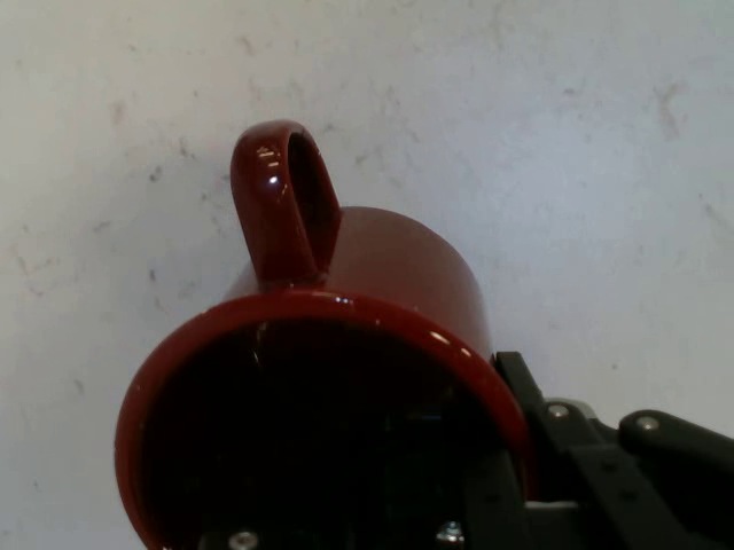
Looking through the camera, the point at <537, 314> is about twenty-five centimetres away.
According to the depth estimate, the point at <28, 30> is thirty-one centimetres from the camera.
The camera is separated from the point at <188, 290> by twenty-eight centimetres.
